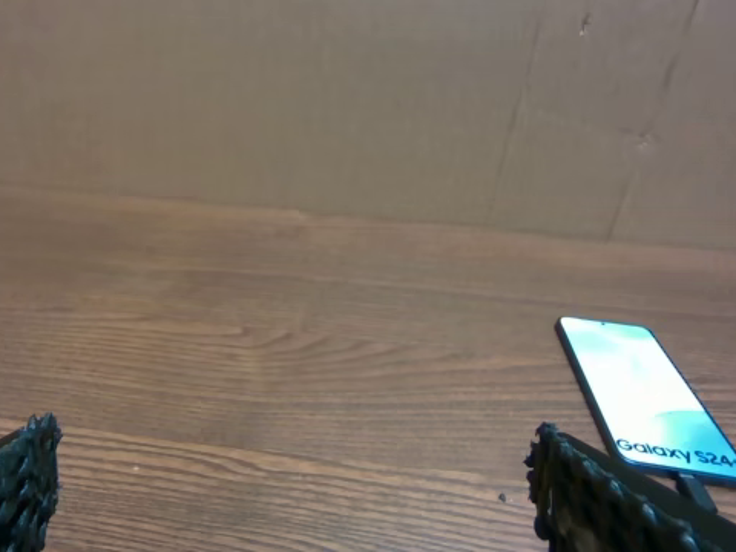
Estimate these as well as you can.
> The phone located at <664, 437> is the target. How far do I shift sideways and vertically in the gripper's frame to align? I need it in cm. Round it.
The gripper should go 23 cm right and 16 cm down.
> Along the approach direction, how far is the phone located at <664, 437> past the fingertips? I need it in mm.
Close to 166 mm.
